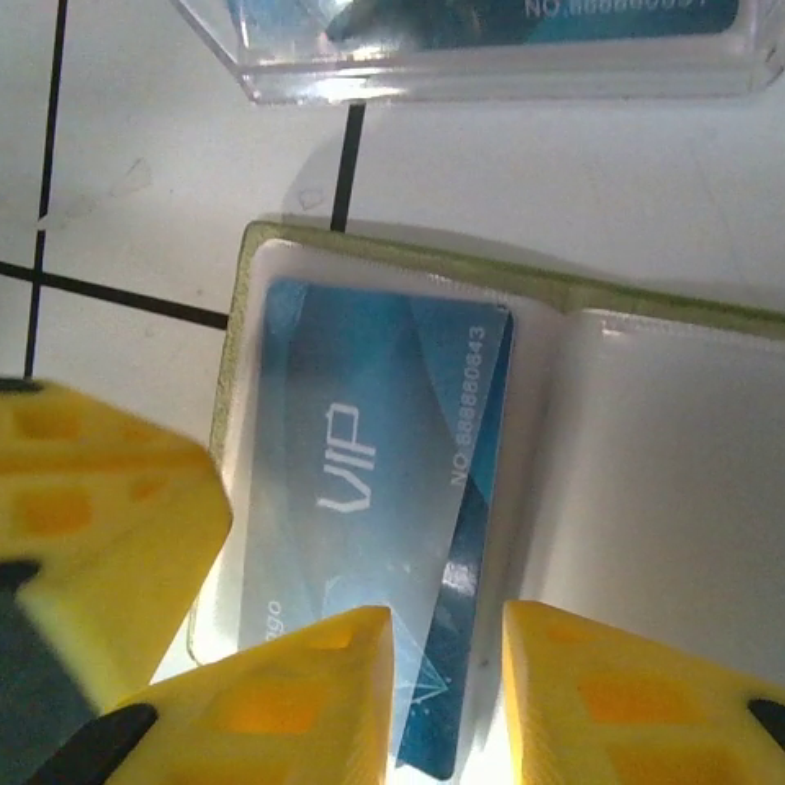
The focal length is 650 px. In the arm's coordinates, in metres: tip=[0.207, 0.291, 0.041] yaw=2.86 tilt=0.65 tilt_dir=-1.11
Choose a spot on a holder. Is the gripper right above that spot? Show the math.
Holder: pixel (514, 40)
Going straight down, the gripper lands at: (497, 599)
Gap right in the picture ≈ 0.006 m
Gap up in the picture ≈ 0.093 m
Picture right, in the arm's axes = (cos(yaw), sin(yaw)) = (cos(2.86), sin(2.86)) = (-0.961, 0.278)
Picture up, in the arm's axes = (-sin(yaw), cos(yaw)) = (-0.278, -0.961)
Move = gap right * picture right + gap up * picture up = 0.006 * (-0.961, 0.278) + 0.093 * (-0.278, -0.961) = (-0.032, -0.088) m
New position = tip + move = (0.207, 0.291) + (-0.032, -0.088) = (0.175, 0.203) m
Length of the move = sqrt((-0.032)^2 + (-0.088)^2) = 0.094 m
Lined up (within 0.02 m)? 0.094 >= 0.02, so no
